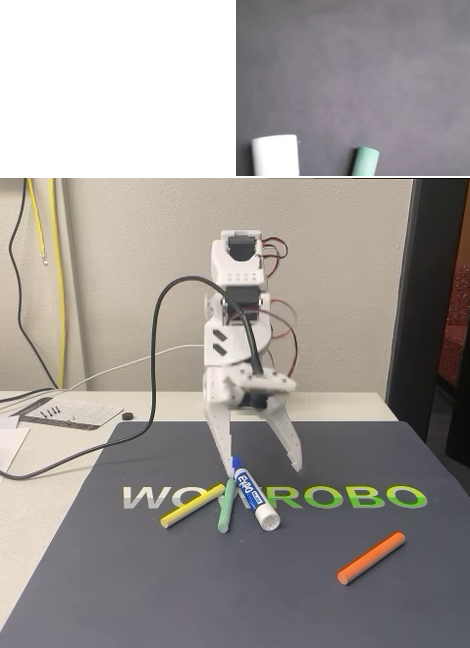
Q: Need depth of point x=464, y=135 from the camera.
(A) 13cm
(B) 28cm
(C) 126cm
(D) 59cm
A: (A)
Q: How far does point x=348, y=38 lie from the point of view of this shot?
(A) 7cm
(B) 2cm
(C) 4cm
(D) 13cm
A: (D)
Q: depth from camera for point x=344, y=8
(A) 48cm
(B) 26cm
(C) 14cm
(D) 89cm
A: (C)
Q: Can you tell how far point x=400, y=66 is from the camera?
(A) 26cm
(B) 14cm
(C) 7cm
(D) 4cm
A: (B)
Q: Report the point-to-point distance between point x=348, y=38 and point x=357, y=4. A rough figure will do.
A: 2cm
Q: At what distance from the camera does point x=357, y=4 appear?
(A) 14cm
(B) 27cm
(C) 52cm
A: (A)
